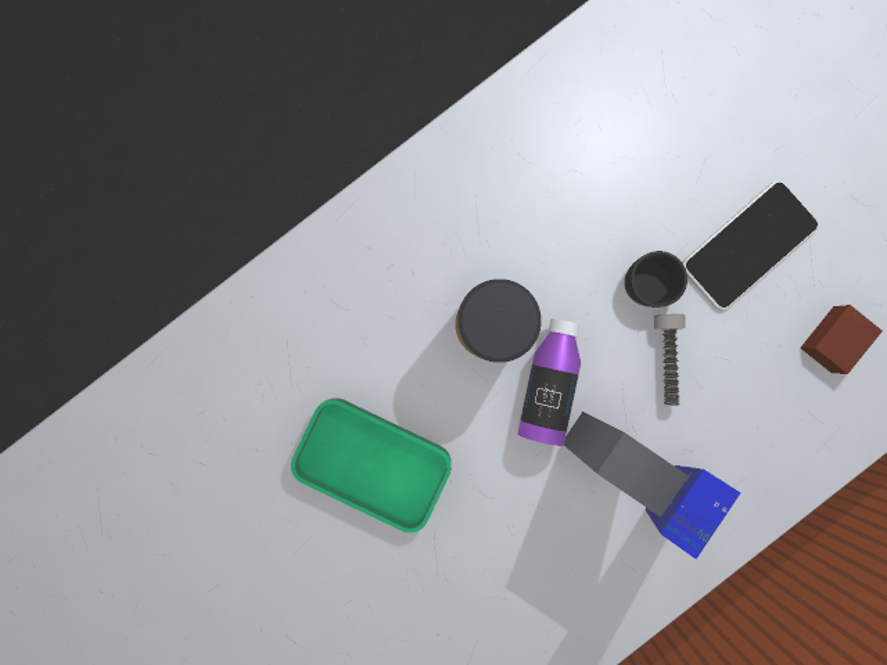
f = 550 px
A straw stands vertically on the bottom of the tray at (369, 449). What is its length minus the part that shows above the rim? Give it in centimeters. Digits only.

1.6

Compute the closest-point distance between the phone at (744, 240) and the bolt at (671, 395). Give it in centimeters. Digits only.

3.6

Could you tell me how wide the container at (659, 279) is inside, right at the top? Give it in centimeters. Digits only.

5.1

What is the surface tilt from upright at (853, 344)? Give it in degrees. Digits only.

90

